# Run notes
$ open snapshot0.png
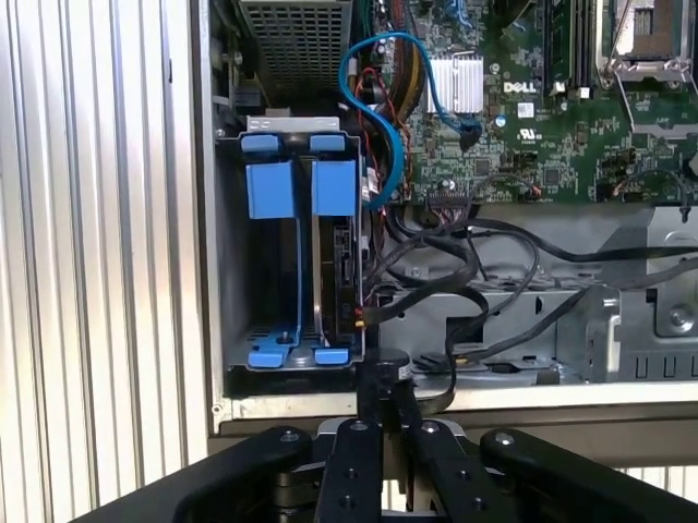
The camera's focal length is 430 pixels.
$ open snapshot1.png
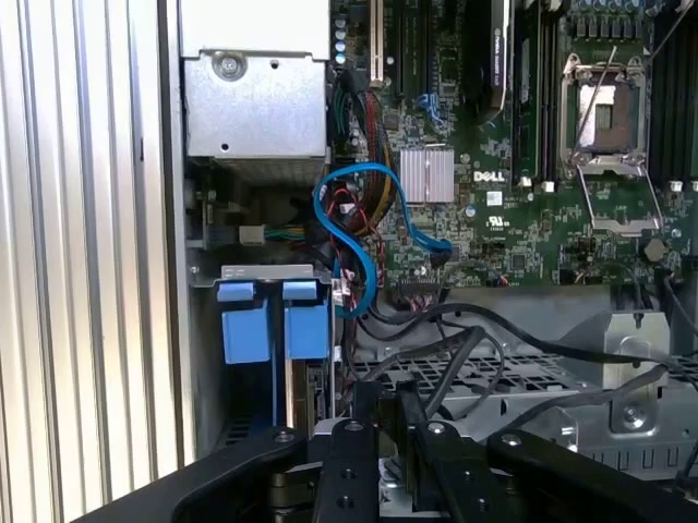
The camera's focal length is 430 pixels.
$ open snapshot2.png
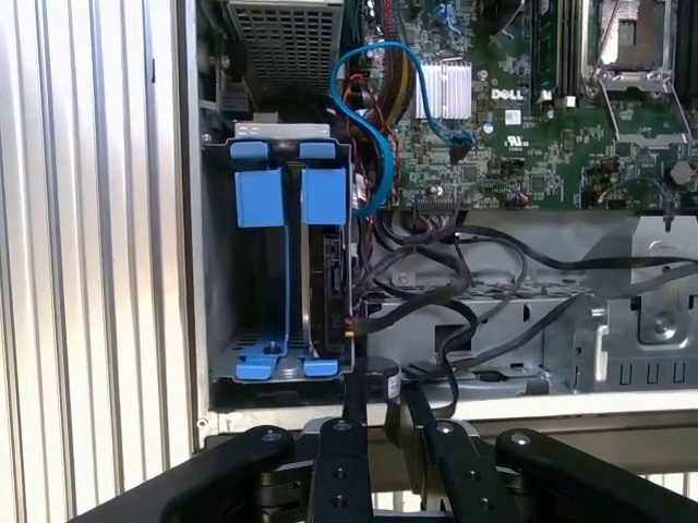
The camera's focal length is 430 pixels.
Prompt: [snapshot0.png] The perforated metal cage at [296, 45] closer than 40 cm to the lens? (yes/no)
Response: Yes

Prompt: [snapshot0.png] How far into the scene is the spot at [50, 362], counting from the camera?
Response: About 35.0 cm from the camera.

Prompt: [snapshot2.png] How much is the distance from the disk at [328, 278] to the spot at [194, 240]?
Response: I'd say 6.6 cm.

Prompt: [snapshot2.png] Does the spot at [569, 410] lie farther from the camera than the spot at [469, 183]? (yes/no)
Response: No

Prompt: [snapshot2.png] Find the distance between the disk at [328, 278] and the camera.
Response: Roughly 21.6 cm from the viewpoint.

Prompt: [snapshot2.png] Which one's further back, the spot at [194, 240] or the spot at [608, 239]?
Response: That would be the spot at [608, 239].

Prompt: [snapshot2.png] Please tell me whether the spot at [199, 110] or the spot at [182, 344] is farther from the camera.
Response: I'd go with the spot at [182, 344].

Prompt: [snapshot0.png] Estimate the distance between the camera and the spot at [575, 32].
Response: About 32.9 cm.

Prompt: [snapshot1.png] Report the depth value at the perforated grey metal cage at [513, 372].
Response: That's 33.7 cm.

